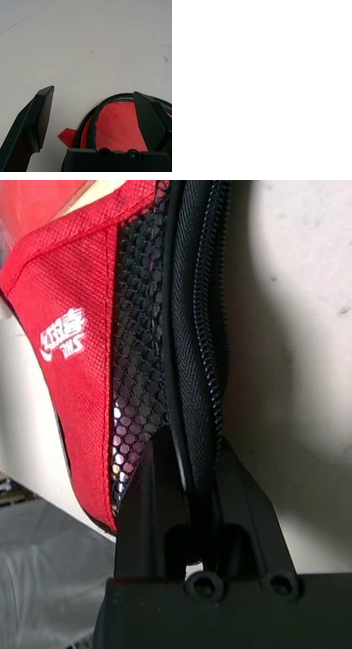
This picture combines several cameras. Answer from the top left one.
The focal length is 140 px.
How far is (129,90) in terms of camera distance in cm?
24.1

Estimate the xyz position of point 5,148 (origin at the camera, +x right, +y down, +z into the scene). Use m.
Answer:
(-0.037, 0.028, 0.063)

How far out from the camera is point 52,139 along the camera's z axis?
0.20 m

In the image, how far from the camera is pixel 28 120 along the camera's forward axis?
0.259 ft

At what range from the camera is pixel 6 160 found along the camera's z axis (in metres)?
0.06

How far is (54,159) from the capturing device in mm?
184

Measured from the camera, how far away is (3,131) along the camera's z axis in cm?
19.3

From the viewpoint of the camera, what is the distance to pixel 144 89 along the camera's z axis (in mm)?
243

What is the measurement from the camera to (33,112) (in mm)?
85

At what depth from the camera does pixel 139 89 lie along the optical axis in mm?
244
